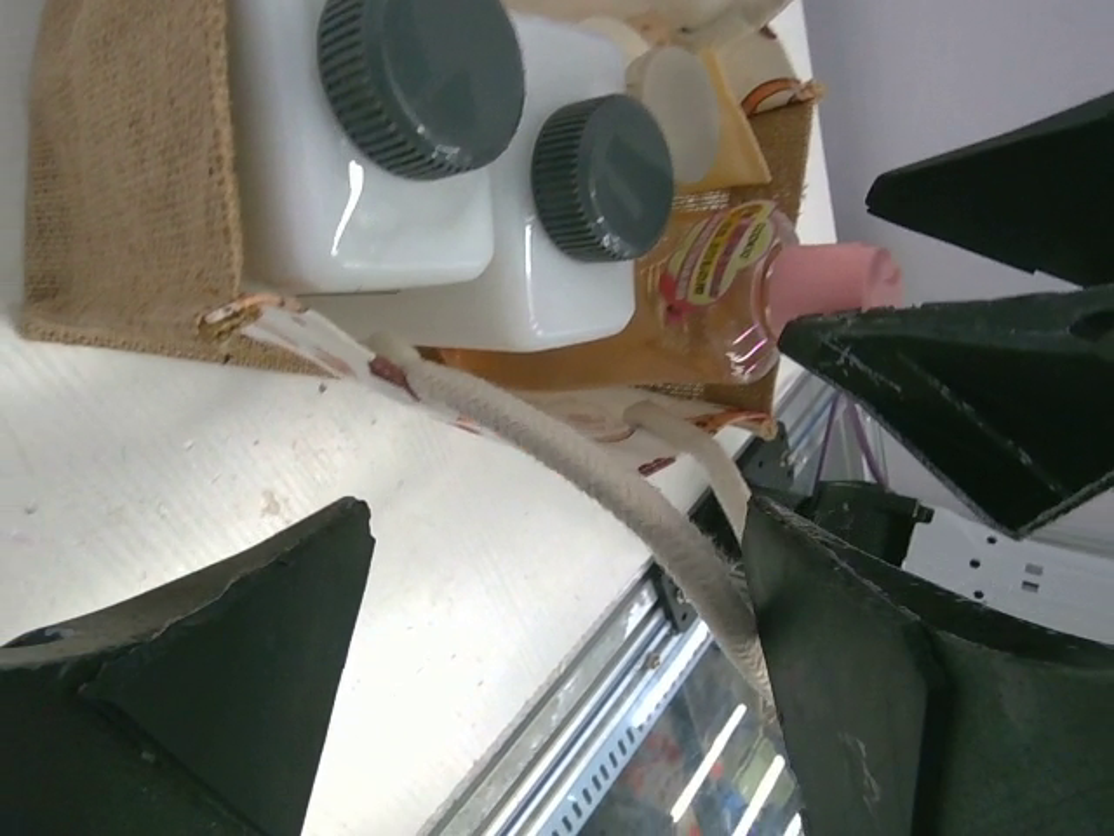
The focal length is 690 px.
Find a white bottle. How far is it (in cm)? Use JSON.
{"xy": [376, 105], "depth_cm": 10.7}
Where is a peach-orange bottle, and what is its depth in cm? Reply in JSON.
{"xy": [728, 274], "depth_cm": 21.2}
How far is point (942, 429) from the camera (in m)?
0.18
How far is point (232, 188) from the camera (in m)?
0.12
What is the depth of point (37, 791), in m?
0.06
